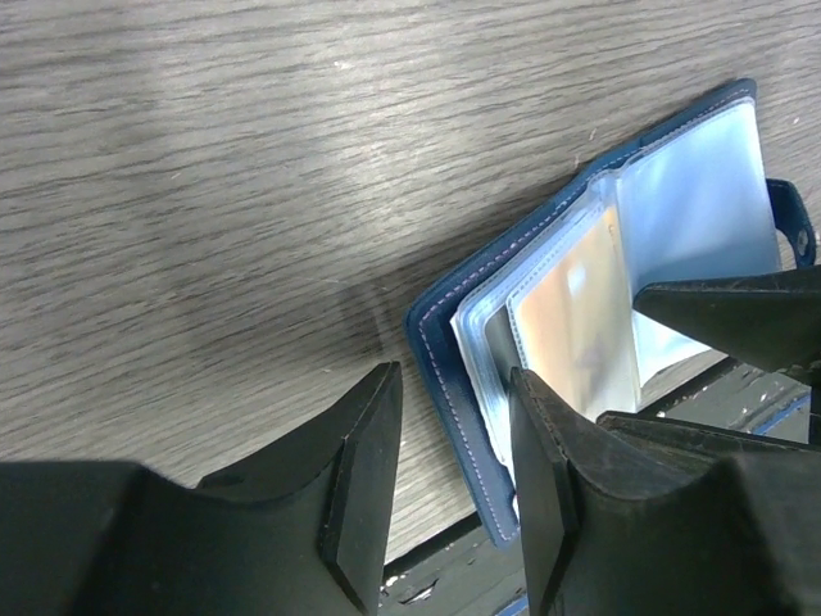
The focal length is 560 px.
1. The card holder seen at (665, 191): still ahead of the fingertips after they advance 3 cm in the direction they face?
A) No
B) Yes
B
